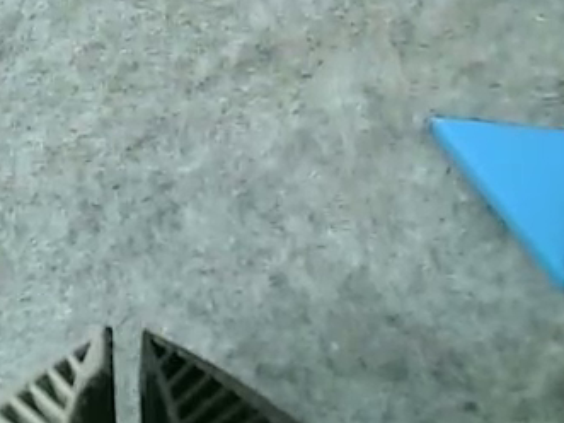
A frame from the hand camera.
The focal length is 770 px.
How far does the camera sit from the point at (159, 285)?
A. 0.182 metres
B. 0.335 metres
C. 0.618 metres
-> A
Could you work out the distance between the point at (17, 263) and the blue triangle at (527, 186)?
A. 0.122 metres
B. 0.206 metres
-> A
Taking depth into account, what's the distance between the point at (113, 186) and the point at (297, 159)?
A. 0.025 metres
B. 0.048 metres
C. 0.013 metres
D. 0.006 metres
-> B
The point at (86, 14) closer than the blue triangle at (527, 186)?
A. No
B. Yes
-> A
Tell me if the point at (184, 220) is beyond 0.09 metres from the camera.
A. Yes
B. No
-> A
